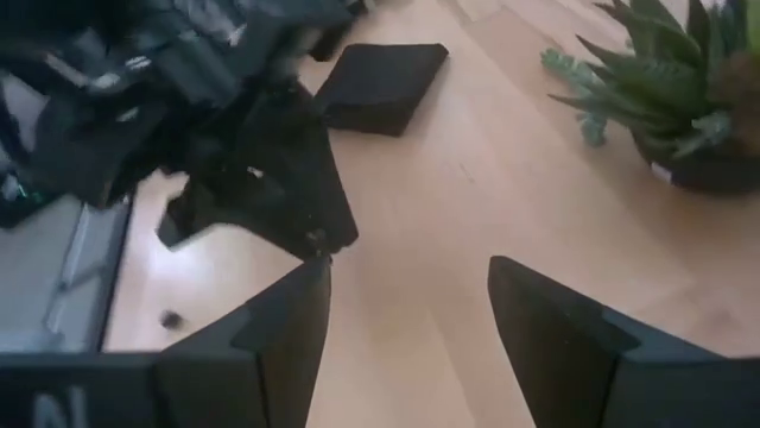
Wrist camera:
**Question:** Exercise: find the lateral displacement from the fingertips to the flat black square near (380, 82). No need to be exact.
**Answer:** Left 10 millimetres.

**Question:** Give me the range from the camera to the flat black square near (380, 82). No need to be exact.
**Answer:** 369 millimetres.

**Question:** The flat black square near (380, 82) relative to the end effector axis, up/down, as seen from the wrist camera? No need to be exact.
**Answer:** Up 43 millimetres.

